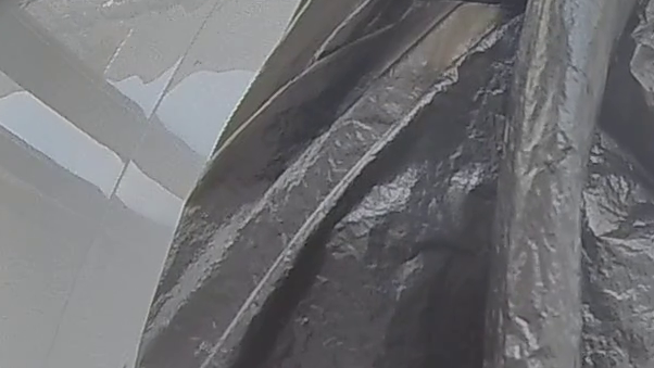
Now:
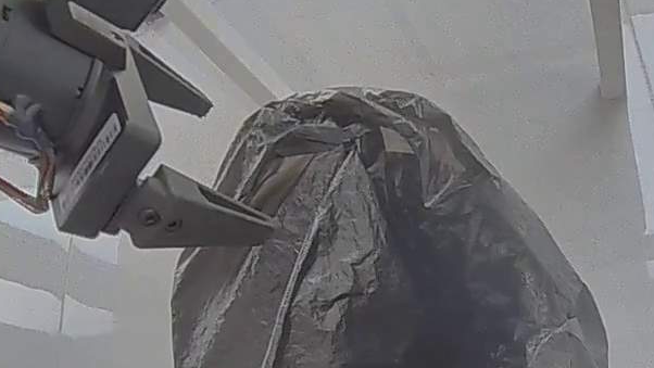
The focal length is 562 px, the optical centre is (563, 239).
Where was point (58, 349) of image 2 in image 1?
[99, 219]
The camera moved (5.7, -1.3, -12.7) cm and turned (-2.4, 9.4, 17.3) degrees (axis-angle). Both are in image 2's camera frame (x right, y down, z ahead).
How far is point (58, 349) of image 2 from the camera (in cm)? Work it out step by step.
Same point in image 1: (99, 219)
Lens distortion: too large to triangulate
Estimated depth ≈ 57.7 cm
